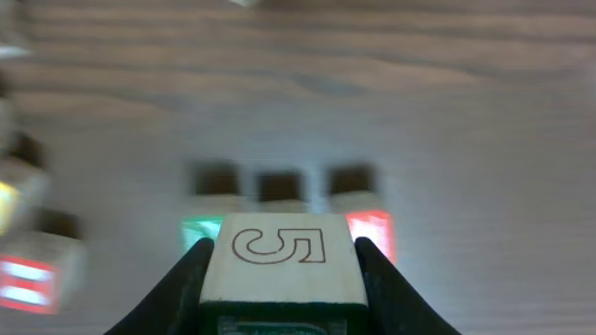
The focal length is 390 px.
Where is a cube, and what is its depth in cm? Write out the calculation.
Location: (39, 266)
Edge pixels: (29, 311), (45, 233)
Size in pixels = sqrt((45 - 29)**2 + (311 - 233)**2) = 80 px
Actual size ~ 4.2 cm
Depth = focal length * actual size / size in pixels = 390 * 4.2 / 80 = 20.5 cm
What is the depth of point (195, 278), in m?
0.075
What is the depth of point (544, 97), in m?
0.220
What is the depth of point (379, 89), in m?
0.221
